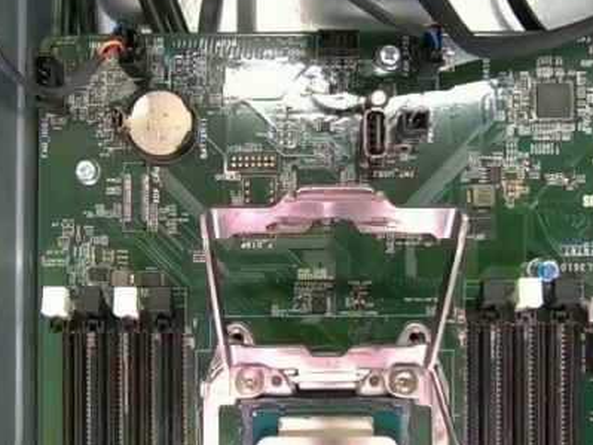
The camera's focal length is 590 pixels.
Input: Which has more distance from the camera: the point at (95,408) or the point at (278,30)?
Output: the point at (278,30)
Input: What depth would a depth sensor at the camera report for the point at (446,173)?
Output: 186 mm
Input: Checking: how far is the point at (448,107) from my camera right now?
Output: 187 mm
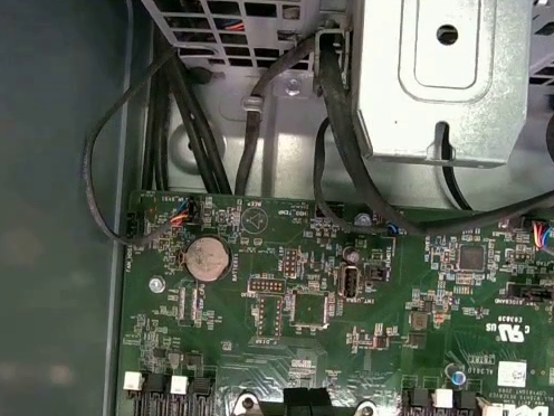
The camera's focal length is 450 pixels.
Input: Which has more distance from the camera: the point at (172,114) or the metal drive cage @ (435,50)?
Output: the point at (172,114)
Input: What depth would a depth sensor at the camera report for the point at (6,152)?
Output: 123 mm
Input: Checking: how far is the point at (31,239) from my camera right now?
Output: 137 mm
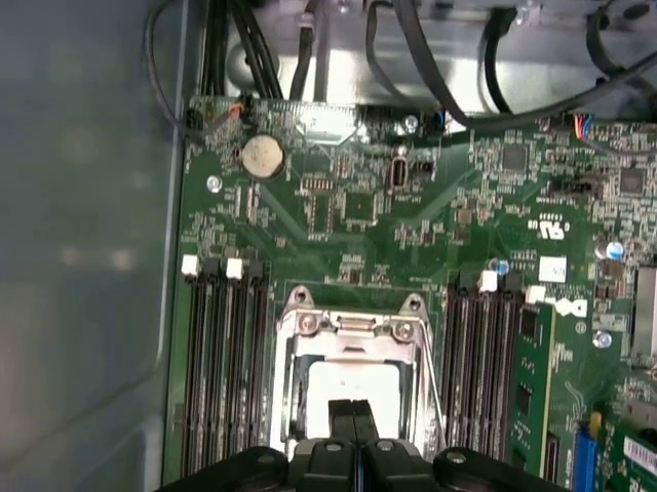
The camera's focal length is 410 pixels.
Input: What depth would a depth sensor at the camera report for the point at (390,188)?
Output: 199 mm
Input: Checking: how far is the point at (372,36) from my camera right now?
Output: 213 mm
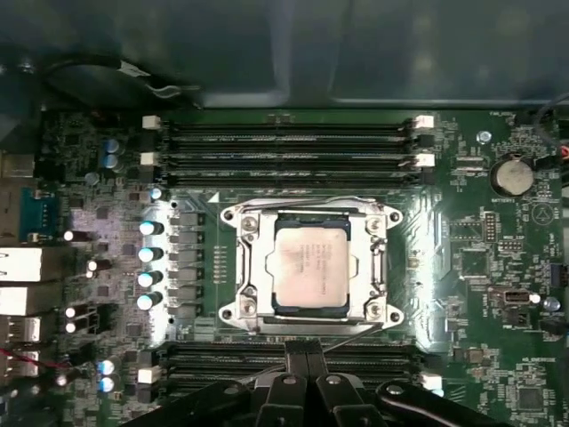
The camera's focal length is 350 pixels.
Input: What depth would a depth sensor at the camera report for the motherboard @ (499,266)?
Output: 197 mm
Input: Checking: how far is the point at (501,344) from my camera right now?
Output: 195 mm
